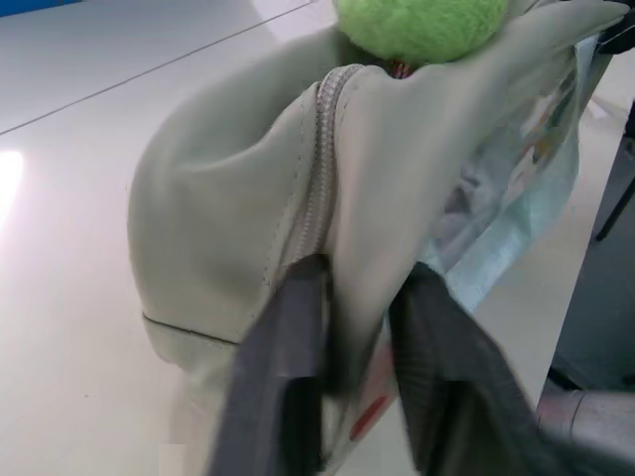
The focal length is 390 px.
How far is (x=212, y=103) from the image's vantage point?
108 millimetres

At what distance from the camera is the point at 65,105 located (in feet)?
1.028

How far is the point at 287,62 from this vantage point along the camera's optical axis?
0.115 m

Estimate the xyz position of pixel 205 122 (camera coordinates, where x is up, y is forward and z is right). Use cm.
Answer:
(3.2, 10.5, -3.0)

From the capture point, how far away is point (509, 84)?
0.122 m

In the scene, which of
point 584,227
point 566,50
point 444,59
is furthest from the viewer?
point 584,227

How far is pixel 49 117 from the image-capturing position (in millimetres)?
301

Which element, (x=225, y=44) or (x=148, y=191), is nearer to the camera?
(x=148, y=191)

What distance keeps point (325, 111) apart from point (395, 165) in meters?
0.022

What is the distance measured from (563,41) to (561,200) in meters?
0.108

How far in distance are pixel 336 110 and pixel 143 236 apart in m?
0.061

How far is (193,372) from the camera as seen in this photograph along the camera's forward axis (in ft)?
0.436

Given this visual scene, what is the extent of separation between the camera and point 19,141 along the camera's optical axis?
28.1 cm

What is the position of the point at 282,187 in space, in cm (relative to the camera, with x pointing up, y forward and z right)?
(1.3, 9.8, -0.9)

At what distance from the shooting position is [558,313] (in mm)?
260

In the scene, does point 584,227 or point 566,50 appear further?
point 584,227

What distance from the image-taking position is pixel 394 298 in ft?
0.268

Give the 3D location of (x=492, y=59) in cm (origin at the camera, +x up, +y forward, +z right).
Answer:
(5.3, 11.5, 5.2)

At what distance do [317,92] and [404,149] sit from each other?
2.6 cm

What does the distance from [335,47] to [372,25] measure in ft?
0.046

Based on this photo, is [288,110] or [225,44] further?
[225,44]

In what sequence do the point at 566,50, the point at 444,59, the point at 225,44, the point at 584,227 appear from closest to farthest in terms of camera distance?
the point at 444,59 → the point at 566,50 → the point at 584,227 → the point at 225,44
